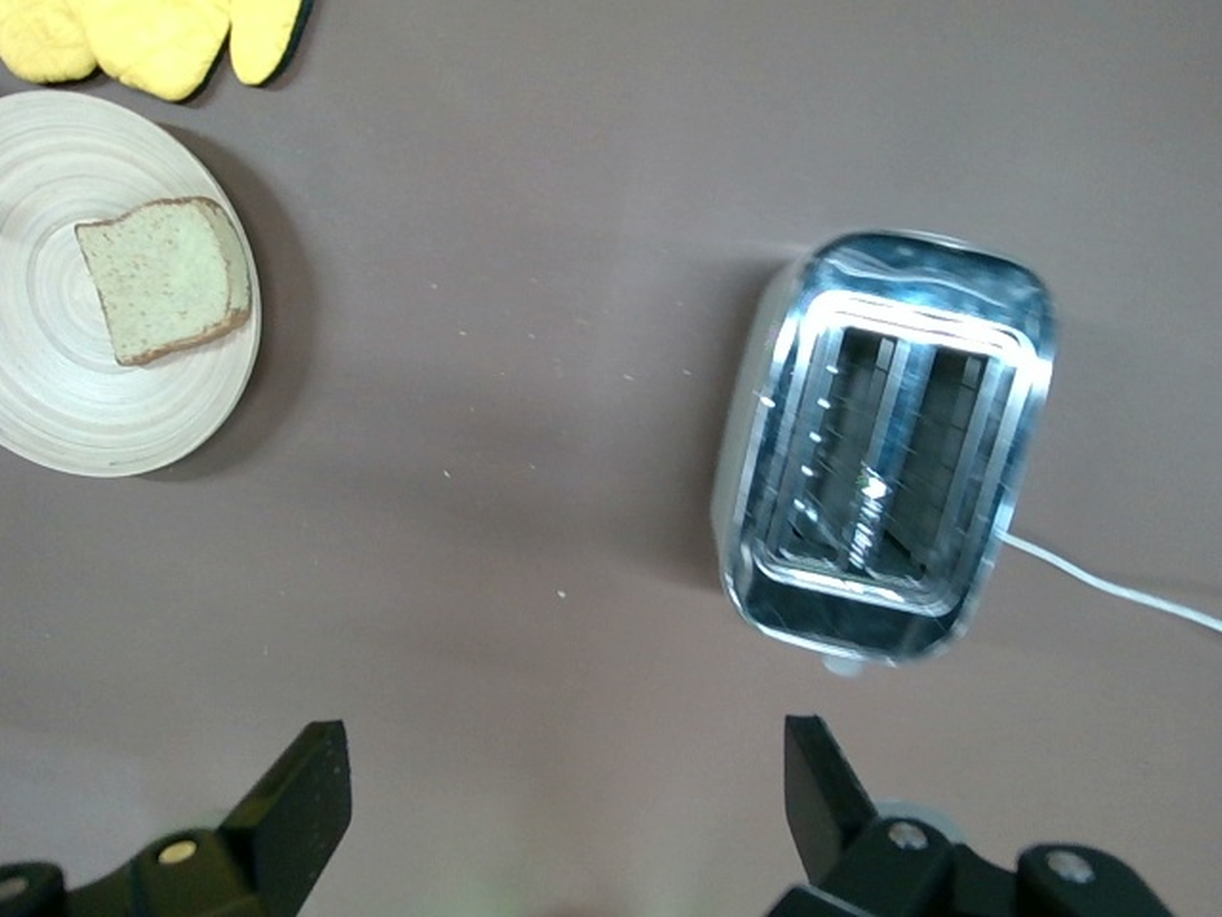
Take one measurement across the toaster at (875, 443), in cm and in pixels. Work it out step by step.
True size ≈ 24.4 cm
Opposite edges: (816, 650), (935, 235)
Size in pixels = √((935 − 816)² + (650 − 235)²) = 432 px
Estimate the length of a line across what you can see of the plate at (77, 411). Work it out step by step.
True size ≈ 29.1 cm
Opposite edges: (131, 111), (131, 474)
Size in pixels = 474 − 111 = 363 px
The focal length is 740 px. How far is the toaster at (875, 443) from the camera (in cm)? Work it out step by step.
Distance from the camera = focal length × true size / size in pixels = 740 × 24.4 / 432 = 41.8 cm
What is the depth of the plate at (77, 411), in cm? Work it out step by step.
Distance from the camera = focal length × true size / size in pixels = 740 × 29.1 / 363 = 59.3 cm
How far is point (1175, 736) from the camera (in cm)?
60.8
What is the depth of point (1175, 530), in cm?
58.0
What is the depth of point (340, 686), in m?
0.668
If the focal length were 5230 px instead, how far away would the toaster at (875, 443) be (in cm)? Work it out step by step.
Distance from the camera = focal length × true size / size in pixels = 5230 × 24.4 / 432 = 295.4 cm
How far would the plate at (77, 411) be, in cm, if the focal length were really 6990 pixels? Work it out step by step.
Distance from the camera = focal length × true size / size in pixels = 6990 × 29.1 / 363 = 560.4 cm
